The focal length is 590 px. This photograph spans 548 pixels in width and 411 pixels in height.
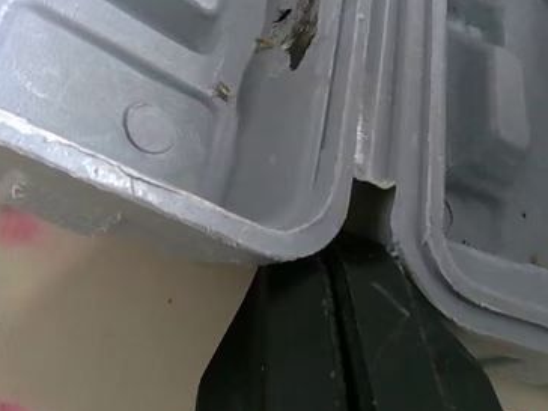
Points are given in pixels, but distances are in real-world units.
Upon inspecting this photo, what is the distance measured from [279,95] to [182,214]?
0.117ft

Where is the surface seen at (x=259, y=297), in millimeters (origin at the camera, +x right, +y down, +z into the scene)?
(-2, 11, 73)

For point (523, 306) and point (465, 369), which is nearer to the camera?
point (465, 369)

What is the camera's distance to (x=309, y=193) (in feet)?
0.260

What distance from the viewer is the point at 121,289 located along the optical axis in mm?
99

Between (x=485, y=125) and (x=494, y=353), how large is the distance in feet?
0.158

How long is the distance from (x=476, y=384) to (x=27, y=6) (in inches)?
3.16

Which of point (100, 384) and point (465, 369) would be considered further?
point (100, 384)

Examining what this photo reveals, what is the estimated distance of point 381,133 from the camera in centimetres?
8.7

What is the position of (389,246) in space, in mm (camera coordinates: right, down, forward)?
(16, 6, 81)

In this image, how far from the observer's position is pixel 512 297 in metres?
0.086

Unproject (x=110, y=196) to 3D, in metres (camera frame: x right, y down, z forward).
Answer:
(-0.018, -0.001, 0.065)

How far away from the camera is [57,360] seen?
93mm

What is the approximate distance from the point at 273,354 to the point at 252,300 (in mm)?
11

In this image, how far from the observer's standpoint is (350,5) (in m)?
0.096

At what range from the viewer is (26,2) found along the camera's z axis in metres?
0.088

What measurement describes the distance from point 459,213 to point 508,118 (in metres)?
0.023

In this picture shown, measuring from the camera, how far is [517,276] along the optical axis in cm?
8.9

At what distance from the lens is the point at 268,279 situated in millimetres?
75

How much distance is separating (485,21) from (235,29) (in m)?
0.063

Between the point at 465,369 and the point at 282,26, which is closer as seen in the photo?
the point at 465,369
